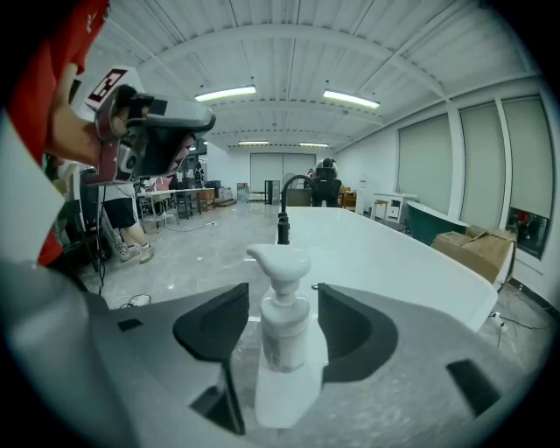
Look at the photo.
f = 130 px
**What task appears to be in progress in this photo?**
The gripper appears to be grasping or handling a white pump bottle.

**Which is the more faraway one, the spot at pixel (368, 117) or the spot at (394, 255)?**
The spot at pixel (368, 117).

**Where along the depth axis is the spot at pixel (378, 172), counting from the camera? Report lengths in feet.**
10.9 ft.

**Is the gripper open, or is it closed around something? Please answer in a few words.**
Closed around a white bottle

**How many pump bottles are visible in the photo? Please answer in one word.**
One

